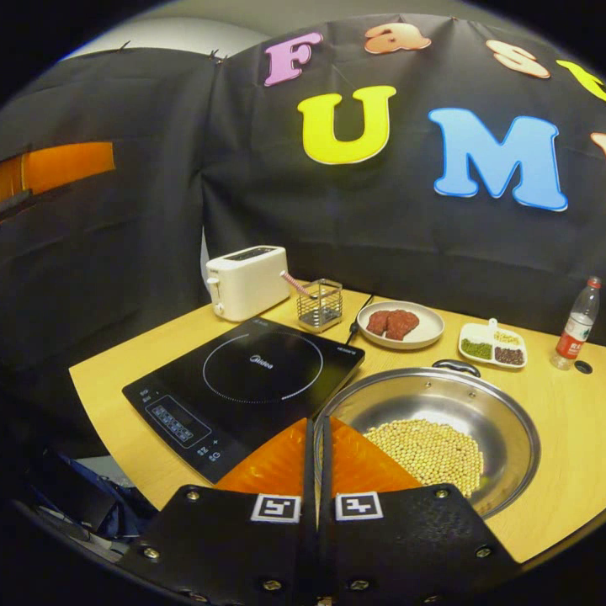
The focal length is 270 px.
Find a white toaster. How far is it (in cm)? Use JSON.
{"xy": [247, 284], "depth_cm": 62.7}
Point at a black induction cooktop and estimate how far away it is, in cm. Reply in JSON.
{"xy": [265, 373], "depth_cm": 40.6}
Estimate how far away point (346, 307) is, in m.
0.748
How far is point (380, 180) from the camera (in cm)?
65.7
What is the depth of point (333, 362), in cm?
43.2
